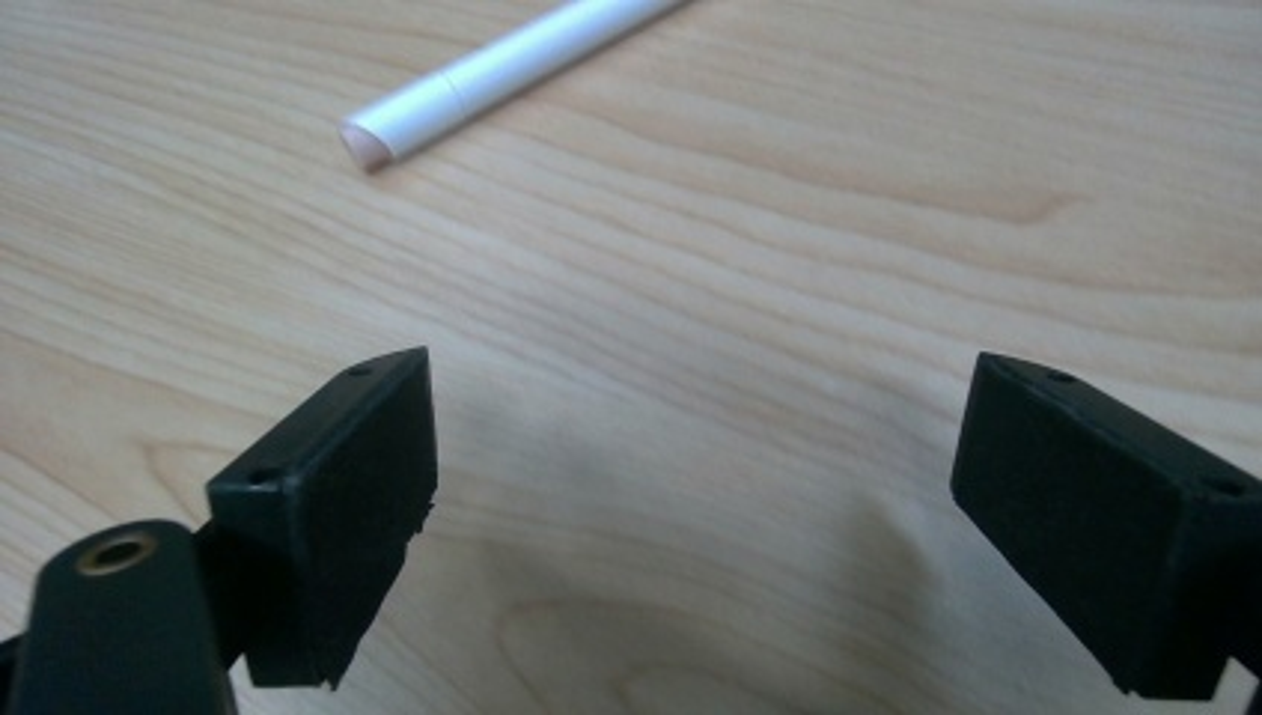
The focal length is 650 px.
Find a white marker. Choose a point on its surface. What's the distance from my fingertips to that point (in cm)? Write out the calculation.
Where the fingertips would meet: pixel (681, 394), depth ≈ 11.2 cm
White marker: pixel (397, 126), depth ≈ 14.8 cm
Ahead = object depth - fingertip depth = 14.8 - 11.2 = 3.6 cm
Right of the fingertips ≈ -6.2 cm
Down from the fingertips ≈ -5.9 cm
Distance = √(ahead² + right² + down²) = √(3.6² + (-6.2)² + (-5.9)²) = 9.3 cm
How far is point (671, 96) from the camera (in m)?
0.164
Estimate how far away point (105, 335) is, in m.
0.134
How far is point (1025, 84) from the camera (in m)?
0.163
